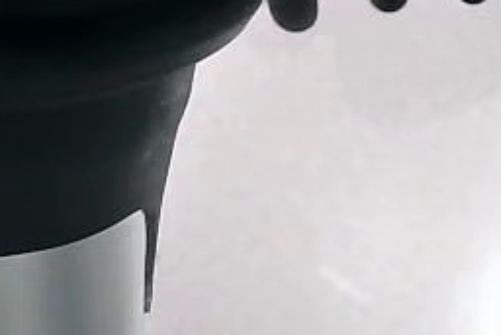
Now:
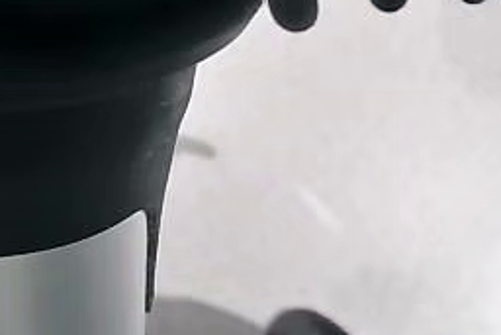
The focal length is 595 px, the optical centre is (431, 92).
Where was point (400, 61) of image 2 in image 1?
[302, 108]
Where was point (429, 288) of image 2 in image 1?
[360, 313]
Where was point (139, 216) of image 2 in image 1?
on the gripper
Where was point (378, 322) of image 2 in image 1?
out of view
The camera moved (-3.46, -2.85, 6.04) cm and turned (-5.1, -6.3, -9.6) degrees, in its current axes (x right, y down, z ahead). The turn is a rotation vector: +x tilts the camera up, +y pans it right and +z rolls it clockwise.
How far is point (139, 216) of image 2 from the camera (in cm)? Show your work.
In image 1: it moves with the camera, so can't triangulate
Depth ≈ 6.1 cm
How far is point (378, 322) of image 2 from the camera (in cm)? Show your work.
In image 1: out of view, so can't triangulate
Depth ≈ 57.1 cm
